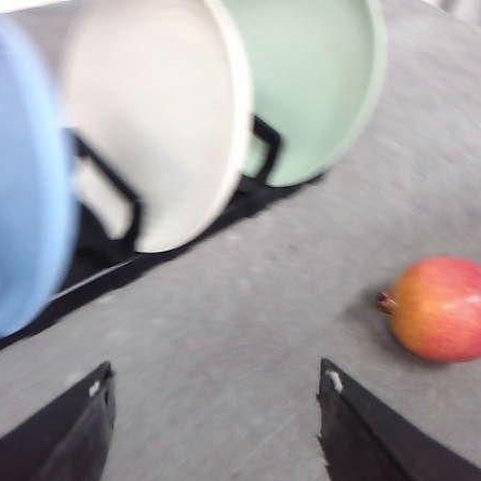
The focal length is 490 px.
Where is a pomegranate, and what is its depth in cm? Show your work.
Location: (443, 305)
Endpoints: (420, 261), (474, 358)
Apparent span = sqrt((474 - 420)^2 + (358 - 261)^2) = 111 px
Actual span: about 7.8 cm
Distance = focal length * actual span / apparent span = 490 * 7.8 / 111 = 34.4 cm
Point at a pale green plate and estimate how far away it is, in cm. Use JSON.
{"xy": [316, 51], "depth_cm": 44.3}
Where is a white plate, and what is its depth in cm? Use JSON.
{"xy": [157, 81], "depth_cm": 38.5}
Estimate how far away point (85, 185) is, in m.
0.43
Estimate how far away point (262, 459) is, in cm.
32.2
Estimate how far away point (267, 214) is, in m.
0.48
